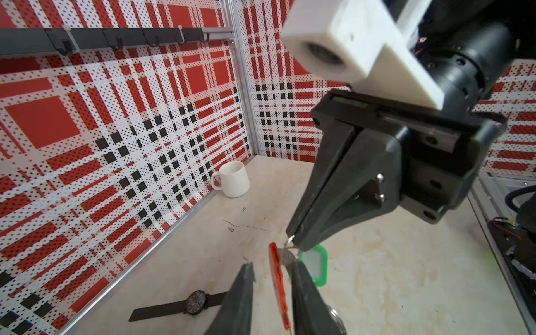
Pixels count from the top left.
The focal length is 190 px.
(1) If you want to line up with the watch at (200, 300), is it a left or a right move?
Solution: My answer: left.
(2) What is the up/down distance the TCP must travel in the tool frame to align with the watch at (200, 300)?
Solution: Moving 0.302 metres down aligns it.
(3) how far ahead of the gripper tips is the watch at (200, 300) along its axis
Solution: Approximately 0.156 metres.
